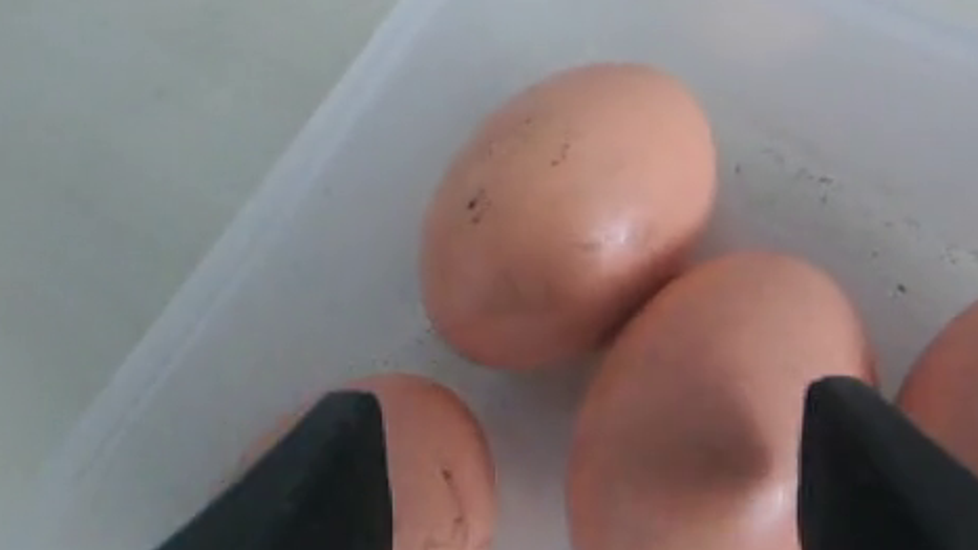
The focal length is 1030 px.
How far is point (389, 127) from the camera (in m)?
0.216
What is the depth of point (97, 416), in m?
0.204
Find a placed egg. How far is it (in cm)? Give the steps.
Pixel: (569, 208)
Edges: (436, 329), (691, 95)
Span in the image = √((691 - 436)² + (329 - 95)²) = 346 px
Real span ≈ 5.5 cm
Depth = focal length × real span / span in the image = 1030 × 5.5 / 346 = 16.4 cm
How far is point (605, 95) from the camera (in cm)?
16.2
